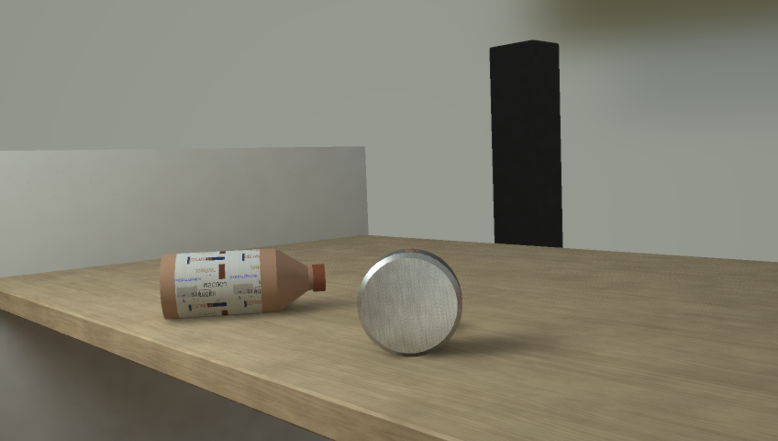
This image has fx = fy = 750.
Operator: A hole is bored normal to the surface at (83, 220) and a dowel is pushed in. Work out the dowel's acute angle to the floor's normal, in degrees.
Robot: 90
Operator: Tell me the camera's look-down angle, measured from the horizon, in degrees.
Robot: 4
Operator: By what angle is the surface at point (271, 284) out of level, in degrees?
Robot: 88
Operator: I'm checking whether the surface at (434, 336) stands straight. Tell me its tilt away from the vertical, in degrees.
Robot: 0
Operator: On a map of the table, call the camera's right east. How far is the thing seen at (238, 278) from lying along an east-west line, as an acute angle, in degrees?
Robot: 9
